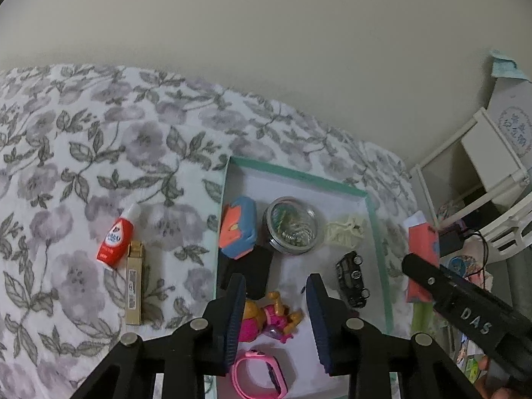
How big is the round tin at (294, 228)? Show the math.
Real size ≈ 7.1 cm
Edge pixels: (287, 196), (300, 254)
Size in the image = √((300 − 287)² + (254 − 196)²) = 59 px
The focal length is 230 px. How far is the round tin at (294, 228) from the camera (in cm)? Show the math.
Depth = focal length × real size / size in the image = 230 × 7.1 / 59 = 27.7 cm
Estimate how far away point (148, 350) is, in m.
0.062
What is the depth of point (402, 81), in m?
0.375
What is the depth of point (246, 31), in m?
0.310
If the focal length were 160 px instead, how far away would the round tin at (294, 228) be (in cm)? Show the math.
Depth = focal length × real size / size in the image = 160 × 7.1 / 59 = 19.3 cm
